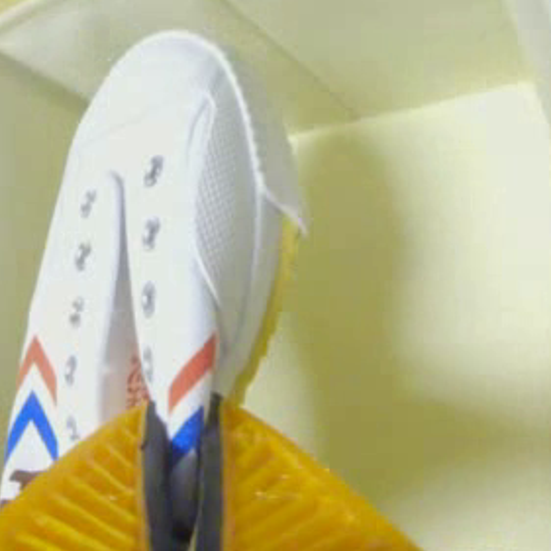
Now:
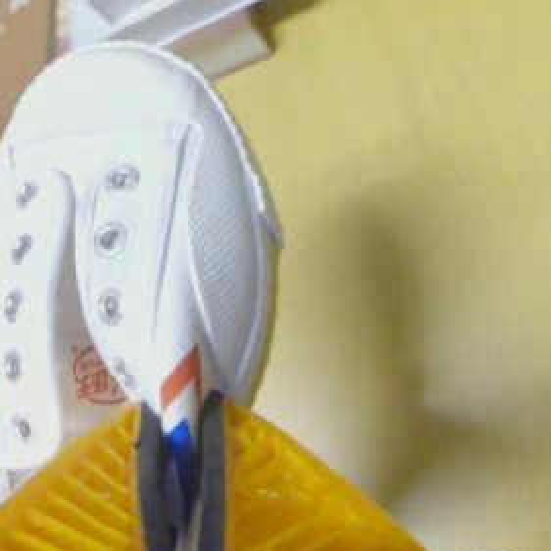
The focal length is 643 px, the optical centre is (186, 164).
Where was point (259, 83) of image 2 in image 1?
out of view
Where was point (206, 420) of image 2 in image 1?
on the gripper
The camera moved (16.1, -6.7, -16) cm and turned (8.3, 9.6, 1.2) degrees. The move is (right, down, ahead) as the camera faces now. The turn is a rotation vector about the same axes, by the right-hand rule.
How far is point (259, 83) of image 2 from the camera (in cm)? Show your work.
In image 1: out of view, so can't triangulate
Estimated depth ≈ 46.2 cm
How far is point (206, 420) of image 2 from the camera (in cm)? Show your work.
In image 1: it moves with the camera, so can't triangulate
Estimated depth ≈ 12.6 cm
